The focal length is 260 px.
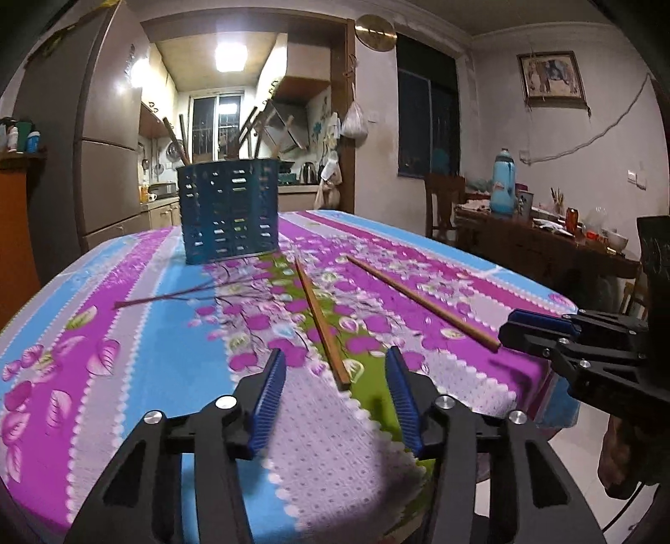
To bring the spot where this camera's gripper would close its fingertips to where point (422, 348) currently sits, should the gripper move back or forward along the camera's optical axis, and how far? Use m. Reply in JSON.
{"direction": "forward", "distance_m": 0.041}

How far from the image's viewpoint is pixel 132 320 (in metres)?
0.186

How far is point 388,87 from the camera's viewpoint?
4.658 feet

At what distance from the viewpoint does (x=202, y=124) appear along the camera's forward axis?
2.745 metres

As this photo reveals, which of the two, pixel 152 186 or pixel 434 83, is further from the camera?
pixel 152 186

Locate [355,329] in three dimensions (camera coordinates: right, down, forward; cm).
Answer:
(1.6, 3.4, 19.4)

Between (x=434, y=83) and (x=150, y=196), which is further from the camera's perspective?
(x=150, y=196)

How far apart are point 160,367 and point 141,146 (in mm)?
3354

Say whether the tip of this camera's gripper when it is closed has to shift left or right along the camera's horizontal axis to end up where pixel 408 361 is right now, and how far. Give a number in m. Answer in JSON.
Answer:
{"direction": "right", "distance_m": 0.049}

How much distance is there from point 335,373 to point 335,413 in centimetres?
3.1

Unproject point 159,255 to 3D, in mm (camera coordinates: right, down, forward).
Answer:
(-306, -51, 375)

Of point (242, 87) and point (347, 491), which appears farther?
point (242, 87)

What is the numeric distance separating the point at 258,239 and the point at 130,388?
0.901 ft

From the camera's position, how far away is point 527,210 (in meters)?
0.917

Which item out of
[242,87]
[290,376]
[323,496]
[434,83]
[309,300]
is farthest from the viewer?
[242,87]

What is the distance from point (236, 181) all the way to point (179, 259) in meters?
0.153

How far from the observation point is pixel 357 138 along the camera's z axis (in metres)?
1.483

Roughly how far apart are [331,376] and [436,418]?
85 millimetres

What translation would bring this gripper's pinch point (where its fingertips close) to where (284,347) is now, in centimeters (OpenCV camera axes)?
(-3.4, 0.8, 4.1)

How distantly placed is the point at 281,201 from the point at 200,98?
8.691 feet

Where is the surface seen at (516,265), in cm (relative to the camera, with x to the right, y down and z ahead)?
(75.8, -8.2, 88.1)

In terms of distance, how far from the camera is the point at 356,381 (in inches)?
5.68

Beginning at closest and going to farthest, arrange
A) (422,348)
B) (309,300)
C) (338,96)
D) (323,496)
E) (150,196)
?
(323,496) → (422,348) → (309,300) → (338,96) → (150,196)

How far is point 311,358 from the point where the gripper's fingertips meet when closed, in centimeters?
3.7

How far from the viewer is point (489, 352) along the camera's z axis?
162 millimetres

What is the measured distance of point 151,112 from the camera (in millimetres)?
1485

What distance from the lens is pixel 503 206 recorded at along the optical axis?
3.510ft
